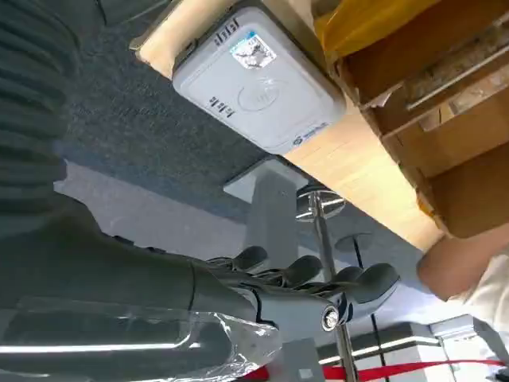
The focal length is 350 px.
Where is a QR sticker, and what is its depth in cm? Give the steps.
Location: (254, 55)
Edge pixels: (240, 40), (265, 66)
Size in the image = √((265 − 240)² + (66 − 40)²) = 36 px
True size ≈ 2.4 cm
Depth = focal length × true size ÷ size in the image = 350 × 2.4 ÷ 36 = 23.3 cm
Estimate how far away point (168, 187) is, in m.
1.618
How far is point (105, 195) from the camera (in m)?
1.591
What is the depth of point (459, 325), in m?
5.306
